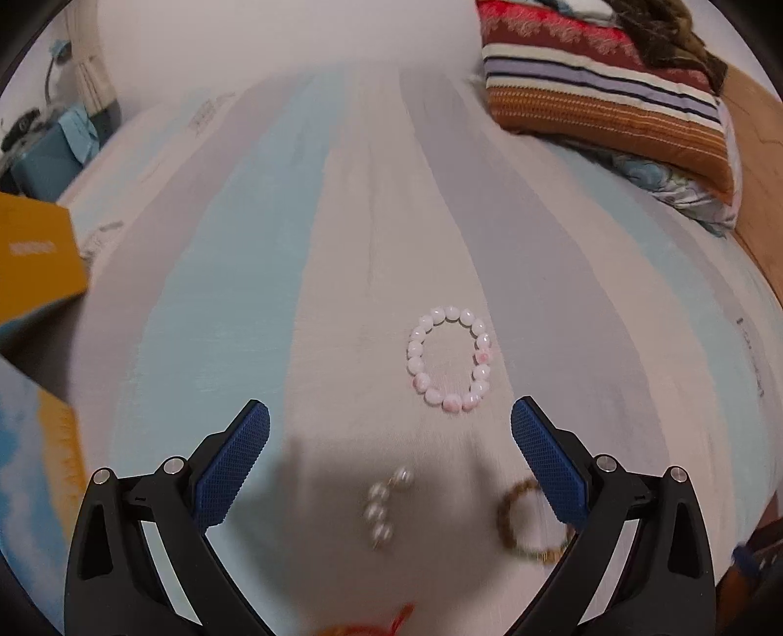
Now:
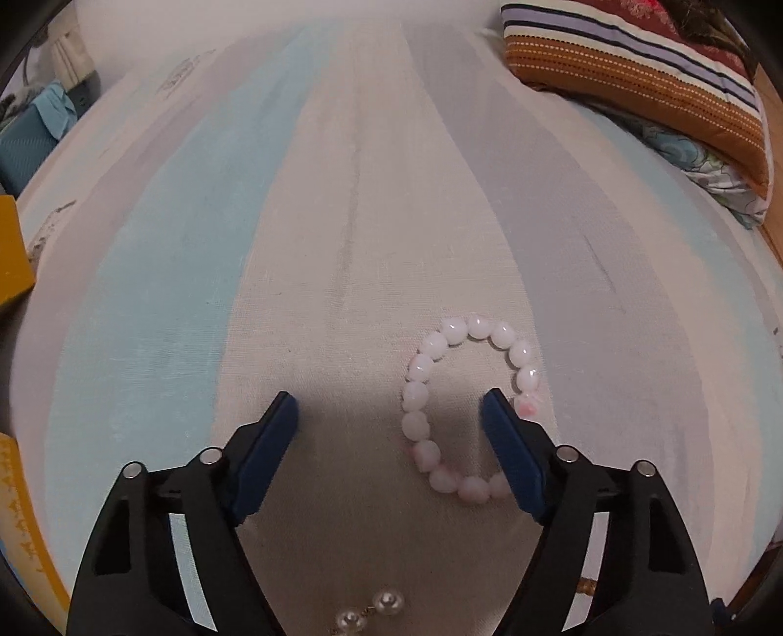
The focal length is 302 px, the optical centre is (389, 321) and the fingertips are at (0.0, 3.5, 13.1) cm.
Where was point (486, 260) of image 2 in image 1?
[458, 273]
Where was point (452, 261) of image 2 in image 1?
[436, 275]
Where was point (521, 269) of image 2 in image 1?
[481, 279]
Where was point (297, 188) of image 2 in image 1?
[332, 224]
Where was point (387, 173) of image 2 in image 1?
[394, 215]
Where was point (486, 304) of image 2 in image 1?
[457, 298]
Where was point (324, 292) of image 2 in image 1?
[358, 294]
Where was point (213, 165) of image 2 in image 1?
[261, 201]
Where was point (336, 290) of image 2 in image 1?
[365, 294]
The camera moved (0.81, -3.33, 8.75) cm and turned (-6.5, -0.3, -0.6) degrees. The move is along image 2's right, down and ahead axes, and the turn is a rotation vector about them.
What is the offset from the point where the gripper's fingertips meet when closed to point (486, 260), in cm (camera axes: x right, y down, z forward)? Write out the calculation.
Match in image 1: (458, 273)
Lens distortion: small
Without the rotation = (458, 273) rotated by (6.5, 0.3, 0.6) degrees = (462, 238)
Shift in x = 462 - 486 = -24 px
Pixels from centre = 462 - 389 = 73 px
Depth = (focal length * move right - pixels from centre * move ahead) / shift = (302 * 0.81 - 73 * 8.75) / (-24) = (244.62 - 638.75) / (-24) = -394.13 / (-24) = 16.4 cm
Right of the camera ≈ 5.5 cm
Down from the camera ≈ -3.5 cm
From the fingertips = (right, down, depth) - fingertips = (5.5, -3.5, 16.4) - (0.0, 3.5, 13.1) = (5.5, -7.0, 3.3) cm
Would closing now pinch that exact spot? no
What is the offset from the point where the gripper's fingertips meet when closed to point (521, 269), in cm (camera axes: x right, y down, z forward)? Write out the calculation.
Match in image 1: (481, 279)
Lens distortion: too large to triangulate
Depth by eye ≈ 15.3 cm
Right of the camera ≈ 7.3 cm
Down from the camera ≈ -2.8 cm
From the fingertips = (right, down, depth) - fingertips = (7.3, -2.8, 15.3) - (0.0, 3.5, 13.1) = (7.3, -6.3, 2.2) cm
Would closing now pinch that exact spot? no
